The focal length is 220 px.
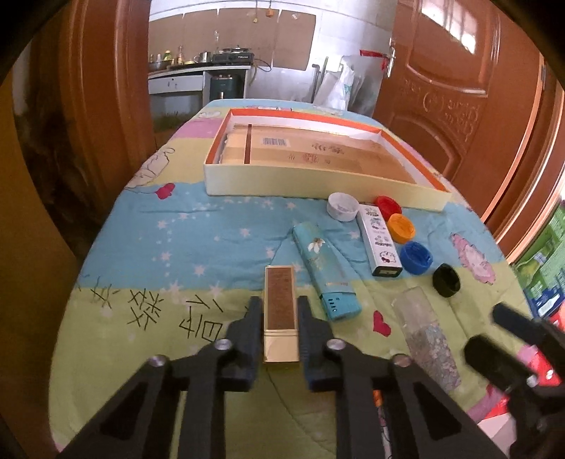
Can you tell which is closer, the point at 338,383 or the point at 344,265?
the point at 338,383

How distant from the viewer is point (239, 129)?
12.14 inches

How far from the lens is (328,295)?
131 mm

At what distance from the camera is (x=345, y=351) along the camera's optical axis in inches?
2.91

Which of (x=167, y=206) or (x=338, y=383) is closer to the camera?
(x=338, y=383)

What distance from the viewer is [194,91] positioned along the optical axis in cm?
128.0

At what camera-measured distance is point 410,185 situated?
0.661 ft

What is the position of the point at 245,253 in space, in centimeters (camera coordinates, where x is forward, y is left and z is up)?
(15.3, 2.5, -0.5)

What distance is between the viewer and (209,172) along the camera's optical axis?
0.17 meters

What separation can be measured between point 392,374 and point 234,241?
5.23 inches

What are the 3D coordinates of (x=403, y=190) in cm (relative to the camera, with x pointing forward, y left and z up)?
(20.7, -13.5, 6.3)

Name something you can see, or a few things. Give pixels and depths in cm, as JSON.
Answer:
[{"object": "white cartoon box", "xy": [378, 244], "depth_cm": 16.5}, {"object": "slim gold box", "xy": [279, 318], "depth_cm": 10.7}, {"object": "teal box", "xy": [325, 272], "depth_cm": 14.1}, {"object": "shallow orange-rimmed tray box", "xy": [318, 185], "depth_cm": 19.9}]

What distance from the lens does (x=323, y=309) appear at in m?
0.13

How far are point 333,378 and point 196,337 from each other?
0.255 feet

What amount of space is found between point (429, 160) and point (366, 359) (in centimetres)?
85.7

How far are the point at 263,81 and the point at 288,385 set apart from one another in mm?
2163

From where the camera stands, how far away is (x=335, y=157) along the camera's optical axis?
0.27 metres

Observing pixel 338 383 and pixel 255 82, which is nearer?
pixel 338 383
